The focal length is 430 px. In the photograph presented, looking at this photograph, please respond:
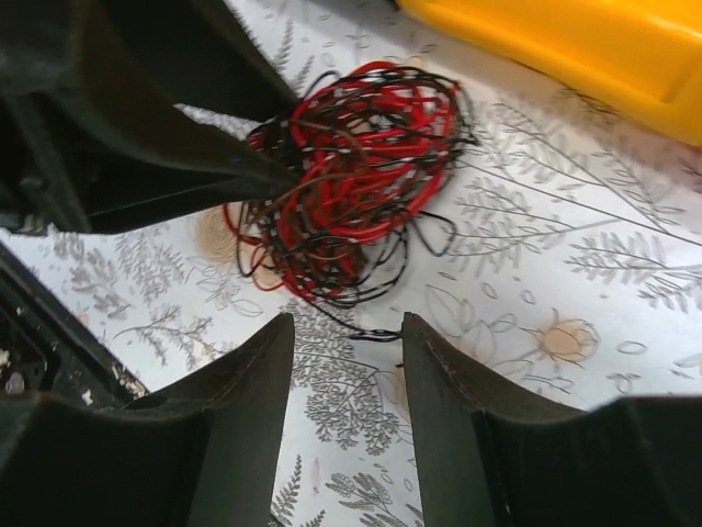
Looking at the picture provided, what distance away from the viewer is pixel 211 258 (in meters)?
0.249

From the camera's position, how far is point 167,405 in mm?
71

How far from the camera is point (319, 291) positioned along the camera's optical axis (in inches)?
7.89

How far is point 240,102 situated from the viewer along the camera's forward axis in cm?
15.8

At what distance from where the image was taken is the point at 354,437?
204 millimetres

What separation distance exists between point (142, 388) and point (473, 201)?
9.16 inches

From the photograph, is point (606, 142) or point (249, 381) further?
point (606, 142)

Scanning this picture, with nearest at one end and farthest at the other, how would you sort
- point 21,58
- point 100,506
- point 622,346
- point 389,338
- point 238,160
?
point 100,506
point 21,58
point 238,160
point 622,346
point 389,338

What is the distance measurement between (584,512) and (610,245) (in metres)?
0.145

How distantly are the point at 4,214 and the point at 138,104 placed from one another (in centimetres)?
6.2

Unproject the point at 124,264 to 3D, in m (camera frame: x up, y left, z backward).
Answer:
(0.003, 0.150, -0.283)

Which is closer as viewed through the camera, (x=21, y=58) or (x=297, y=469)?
(x=21, y=58)

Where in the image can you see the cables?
(351,181)

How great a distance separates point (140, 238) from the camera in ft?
0.906

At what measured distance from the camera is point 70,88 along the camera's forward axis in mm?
70

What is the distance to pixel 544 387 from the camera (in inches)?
6.63

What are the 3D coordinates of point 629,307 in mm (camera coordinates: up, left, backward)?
(-15, -102, -157)
